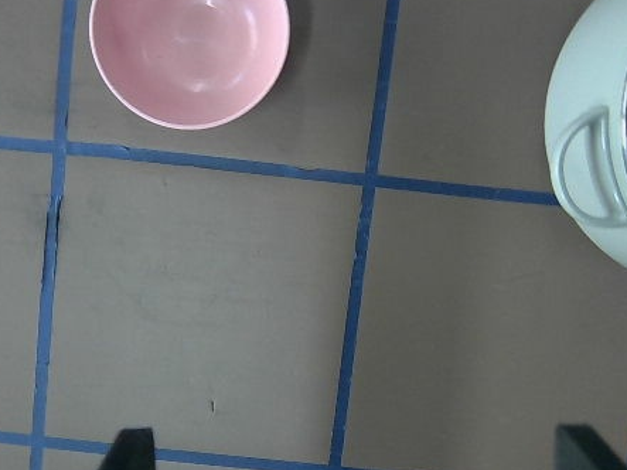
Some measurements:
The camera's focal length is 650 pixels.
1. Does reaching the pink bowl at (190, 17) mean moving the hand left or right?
left
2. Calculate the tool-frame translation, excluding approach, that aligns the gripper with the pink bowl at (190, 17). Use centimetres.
9.4 centimeters to the left and 16.3 centimeters up
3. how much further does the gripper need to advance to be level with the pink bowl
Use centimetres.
34.4 centimeters
